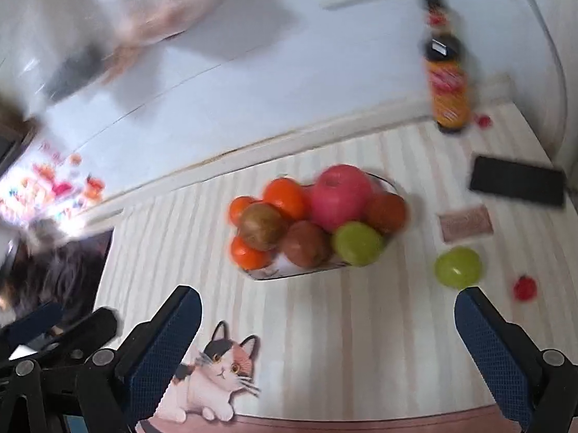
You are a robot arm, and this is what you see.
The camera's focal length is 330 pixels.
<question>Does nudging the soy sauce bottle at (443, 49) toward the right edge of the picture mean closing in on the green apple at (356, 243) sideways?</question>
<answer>No</answer>
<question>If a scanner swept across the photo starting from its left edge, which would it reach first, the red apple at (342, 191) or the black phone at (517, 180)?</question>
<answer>The red apple</answer>
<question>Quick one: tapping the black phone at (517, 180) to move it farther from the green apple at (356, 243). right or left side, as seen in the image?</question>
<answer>Left</answer>
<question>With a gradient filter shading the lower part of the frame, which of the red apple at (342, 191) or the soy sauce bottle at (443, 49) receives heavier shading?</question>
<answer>The red apple</answer>
